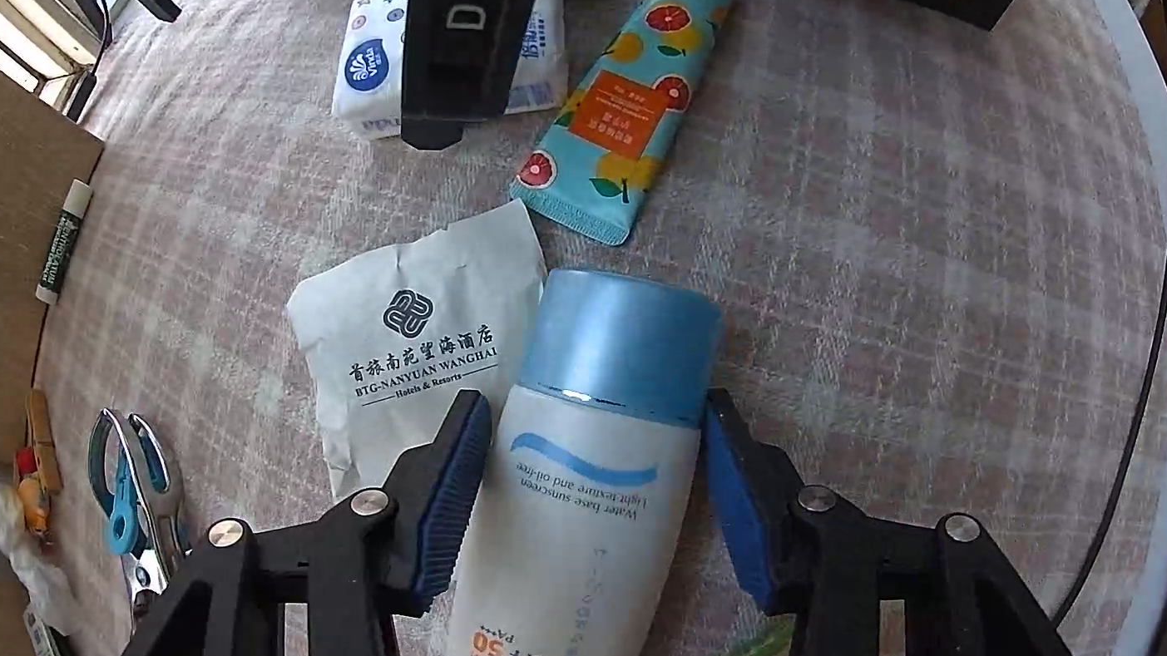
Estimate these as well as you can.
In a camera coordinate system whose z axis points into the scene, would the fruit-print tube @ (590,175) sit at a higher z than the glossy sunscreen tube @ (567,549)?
yes
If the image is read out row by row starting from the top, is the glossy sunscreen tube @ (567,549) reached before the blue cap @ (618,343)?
no
